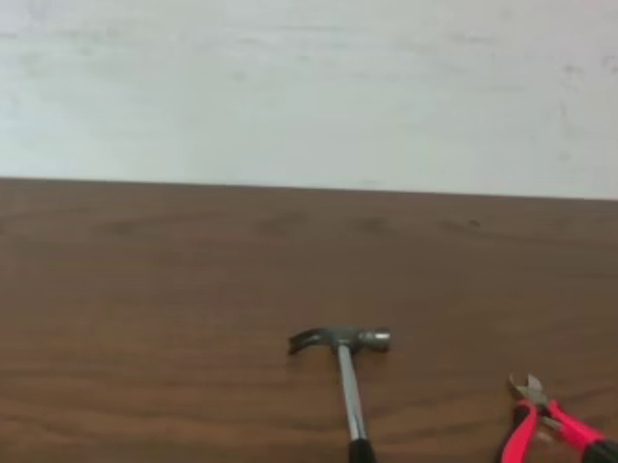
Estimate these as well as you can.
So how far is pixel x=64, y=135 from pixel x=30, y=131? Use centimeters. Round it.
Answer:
3 centimeters
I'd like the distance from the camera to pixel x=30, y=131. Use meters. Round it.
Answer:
0.58 meters
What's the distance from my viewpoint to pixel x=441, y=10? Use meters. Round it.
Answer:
0.55 meters
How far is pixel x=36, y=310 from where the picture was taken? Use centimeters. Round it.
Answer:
41 centimeters
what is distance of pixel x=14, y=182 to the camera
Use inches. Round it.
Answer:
23 inches
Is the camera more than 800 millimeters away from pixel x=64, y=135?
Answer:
no
